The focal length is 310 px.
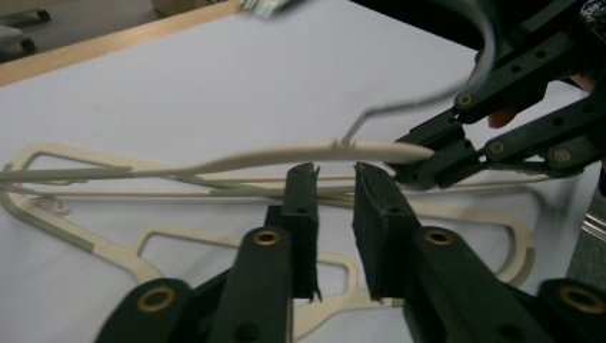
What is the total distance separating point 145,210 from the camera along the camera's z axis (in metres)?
0.234

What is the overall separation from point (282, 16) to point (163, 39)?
0.183 meters

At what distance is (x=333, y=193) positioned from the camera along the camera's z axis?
25.4cm

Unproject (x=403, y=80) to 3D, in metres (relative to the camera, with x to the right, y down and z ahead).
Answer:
(0.126, -0.111, 0.381)

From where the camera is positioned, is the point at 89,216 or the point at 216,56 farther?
the point at 216,56

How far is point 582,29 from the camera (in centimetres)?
13.1

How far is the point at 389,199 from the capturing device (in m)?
0.080

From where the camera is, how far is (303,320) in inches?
7.38

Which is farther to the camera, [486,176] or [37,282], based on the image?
[486,176]

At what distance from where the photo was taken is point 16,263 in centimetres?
20.0

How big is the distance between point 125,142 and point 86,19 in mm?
1904

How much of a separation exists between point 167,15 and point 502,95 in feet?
6.530

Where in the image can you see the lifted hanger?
(286,156)

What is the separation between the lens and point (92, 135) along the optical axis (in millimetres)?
283

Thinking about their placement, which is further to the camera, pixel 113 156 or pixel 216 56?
pixel 216 56

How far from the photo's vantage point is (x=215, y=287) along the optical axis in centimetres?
6.3

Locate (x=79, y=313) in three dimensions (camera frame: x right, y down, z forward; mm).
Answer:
(-133, 85, 183)

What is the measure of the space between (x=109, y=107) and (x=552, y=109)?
1.605ft
